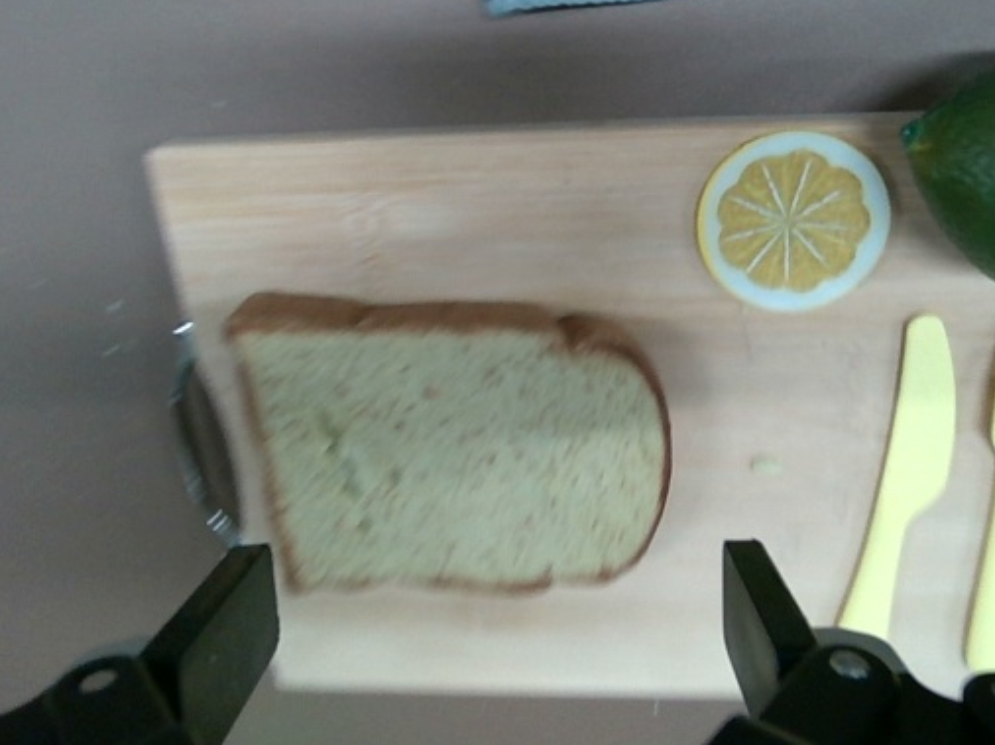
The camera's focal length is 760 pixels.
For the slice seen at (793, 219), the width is 2 inches.
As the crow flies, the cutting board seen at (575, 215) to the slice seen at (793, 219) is 3 inches.
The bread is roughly 6 inches across.
